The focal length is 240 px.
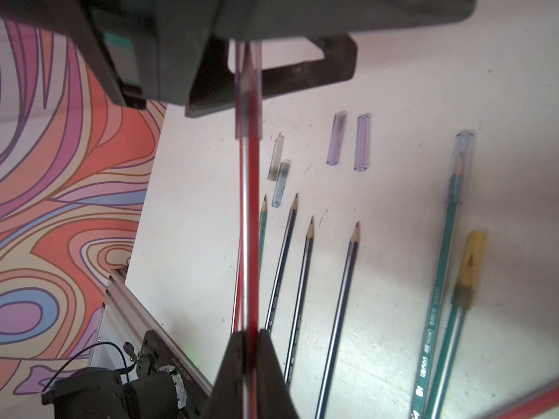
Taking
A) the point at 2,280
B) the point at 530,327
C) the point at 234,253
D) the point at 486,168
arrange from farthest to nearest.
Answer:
the point at 2,280
the point at 234,253
the point at 486,168
the point at 530,327

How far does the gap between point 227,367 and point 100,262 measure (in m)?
0.554

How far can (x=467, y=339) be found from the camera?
0.170 m

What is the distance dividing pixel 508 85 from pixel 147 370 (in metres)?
0.484

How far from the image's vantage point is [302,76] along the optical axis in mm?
104

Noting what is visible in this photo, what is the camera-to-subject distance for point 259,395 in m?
0.064

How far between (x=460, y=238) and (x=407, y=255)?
34mm

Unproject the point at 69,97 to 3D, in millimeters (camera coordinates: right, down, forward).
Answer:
(-385, -192, 387)

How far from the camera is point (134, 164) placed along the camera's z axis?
49.2 cm

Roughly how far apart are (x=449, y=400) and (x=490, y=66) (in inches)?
8.56

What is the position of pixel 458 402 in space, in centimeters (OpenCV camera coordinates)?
(11.4, 11.7, 16.7)

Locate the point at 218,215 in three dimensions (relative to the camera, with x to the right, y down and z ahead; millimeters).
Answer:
(-87, 8, 322)

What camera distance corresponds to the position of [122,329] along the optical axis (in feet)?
1.360

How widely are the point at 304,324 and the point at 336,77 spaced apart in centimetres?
19.9

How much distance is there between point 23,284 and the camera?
14.81 inches

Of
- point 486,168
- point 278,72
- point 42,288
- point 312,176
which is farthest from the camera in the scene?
point 42,288

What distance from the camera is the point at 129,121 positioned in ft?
1.537

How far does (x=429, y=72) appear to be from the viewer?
0.208m

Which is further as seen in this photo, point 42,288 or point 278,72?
point 42,288

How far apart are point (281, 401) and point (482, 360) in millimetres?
168

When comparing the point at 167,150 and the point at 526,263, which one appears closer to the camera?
the point at 526,263

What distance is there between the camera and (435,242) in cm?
18.7

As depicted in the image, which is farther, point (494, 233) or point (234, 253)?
point (234, 253)
